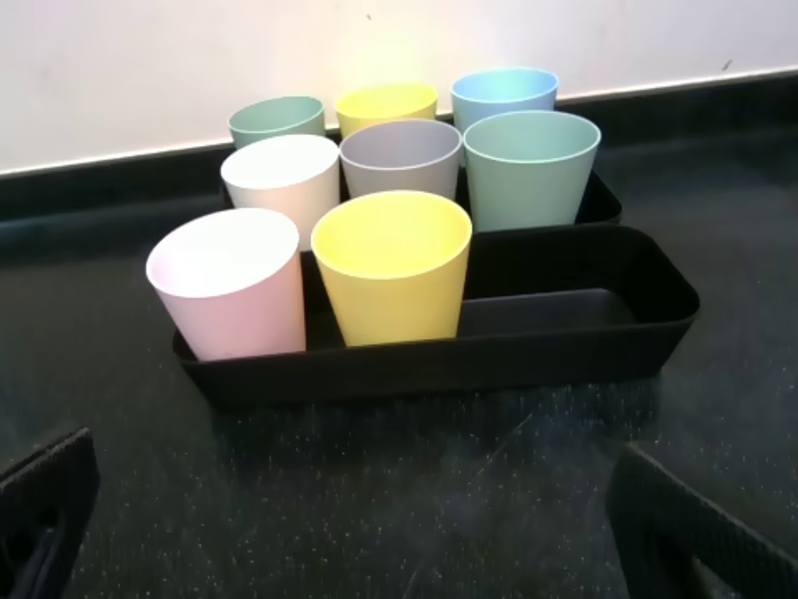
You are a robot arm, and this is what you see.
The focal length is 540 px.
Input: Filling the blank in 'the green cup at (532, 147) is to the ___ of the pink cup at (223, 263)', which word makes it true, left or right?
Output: right
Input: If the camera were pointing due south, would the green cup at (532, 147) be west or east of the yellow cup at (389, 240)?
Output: west
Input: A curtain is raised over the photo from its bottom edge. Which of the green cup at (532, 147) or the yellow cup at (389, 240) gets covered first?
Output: the yellow cup
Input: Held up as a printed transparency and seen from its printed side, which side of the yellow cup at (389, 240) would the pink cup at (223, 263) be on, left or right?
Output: left
